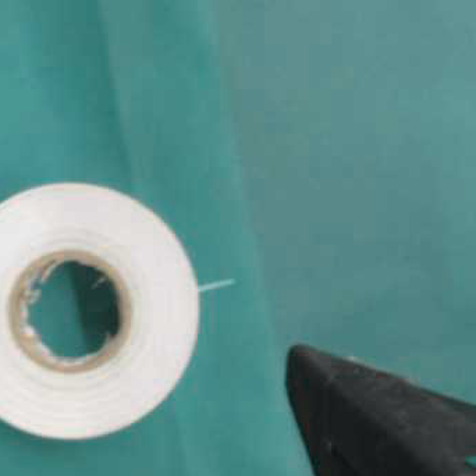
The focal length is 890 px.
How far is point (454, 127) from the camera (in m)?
0.291
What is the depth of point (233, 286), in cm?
28.7
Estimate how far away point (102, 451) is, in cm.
28.9
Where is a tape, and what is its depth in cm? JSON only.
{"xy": [52, 395], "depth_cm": 26.8}
